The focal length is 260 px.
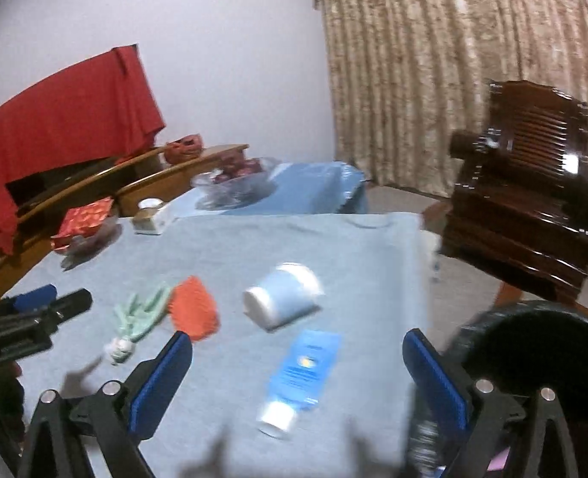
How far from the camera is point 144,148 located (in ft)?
3.850

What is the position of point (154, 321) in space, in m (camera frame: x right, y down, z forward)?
(-0.198, 0.113, 0.320)

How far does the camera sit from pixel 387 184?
226.4 cm

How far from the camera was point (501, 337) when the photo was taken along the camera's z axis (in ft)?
0.680

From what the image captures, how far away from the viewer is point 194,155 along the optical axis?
1402mm

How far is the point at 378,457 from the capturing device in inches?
5.60

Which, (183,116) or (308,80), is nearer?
(183,116)

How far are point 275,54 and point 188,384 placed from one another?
2.366 meters

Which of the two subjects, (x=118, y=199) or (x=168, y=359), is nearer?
(x=168, y=359)

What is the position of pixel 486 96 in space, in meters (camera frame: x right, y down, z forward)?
(1.296, -1.005, 1.232)

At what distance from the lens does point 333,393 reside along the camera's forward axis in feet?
0.689

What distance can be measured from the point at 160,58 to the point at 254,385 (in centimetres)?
197.7

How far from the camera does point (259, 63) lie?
179.3 cm

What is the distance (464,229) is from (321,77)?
196.5 cm

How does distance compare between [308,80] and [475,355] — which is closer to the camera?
[475,355]

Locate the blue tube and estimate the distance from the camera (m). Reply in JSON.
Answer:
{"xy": [301, 376], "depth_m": 0.228}

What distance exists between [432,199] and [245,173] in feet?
5.544

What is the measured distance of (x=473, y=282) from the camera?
97.7 cm

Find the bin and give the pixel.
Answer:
(554, 350)
